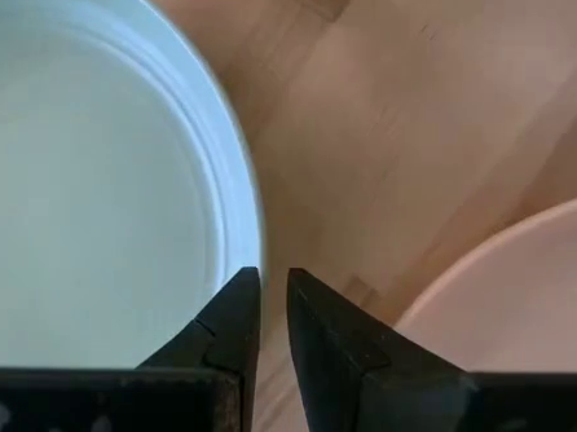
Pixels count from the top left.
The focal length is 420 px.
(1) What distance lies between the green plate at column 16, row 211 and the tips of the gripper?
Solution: approximately 11.1 cm
